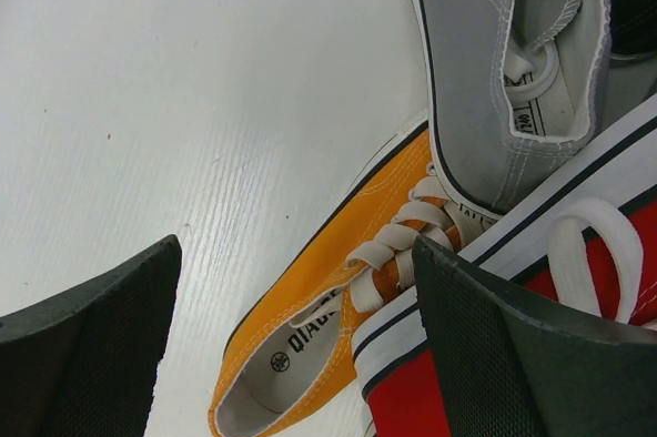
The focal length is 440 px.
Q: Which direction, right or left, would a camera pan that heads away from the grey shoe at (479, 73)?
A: left
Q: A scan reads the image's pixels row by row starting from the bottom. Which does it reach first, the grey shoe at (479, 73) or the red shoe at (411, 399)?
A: the red shoe
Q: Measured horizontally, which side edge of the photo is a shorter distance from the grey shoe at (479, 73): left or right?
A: right
